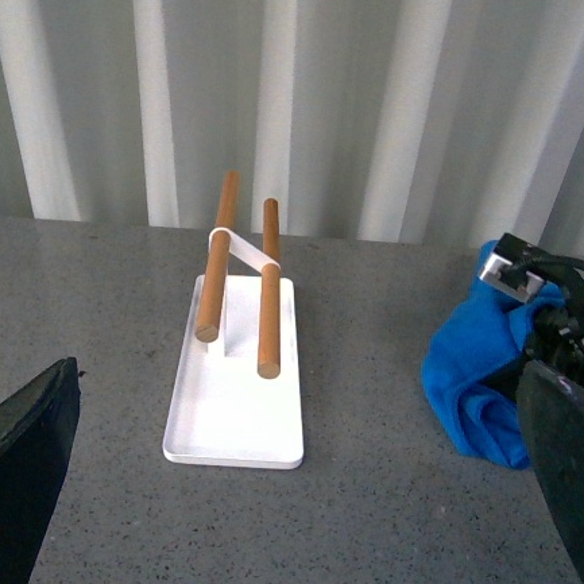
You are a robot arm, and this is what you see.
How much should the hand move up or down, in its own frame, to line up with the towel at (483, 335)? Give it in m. Go 0.190 m down.
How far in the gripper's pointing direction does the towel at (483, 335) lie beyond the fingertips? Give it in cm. Looks like 26.5 cm.
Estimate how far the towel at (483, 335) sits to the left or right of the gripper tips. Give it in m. Around 0.181 m to the right.
